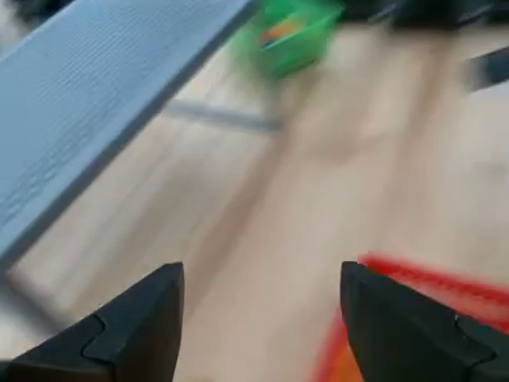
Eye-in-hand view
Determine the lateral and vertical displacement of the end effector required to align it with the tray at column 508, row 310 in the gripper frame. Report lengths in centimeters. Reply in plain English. That's 16.0cm to the right and 8.7cm down.
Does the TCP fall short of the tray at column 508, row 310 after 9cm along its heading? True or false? true
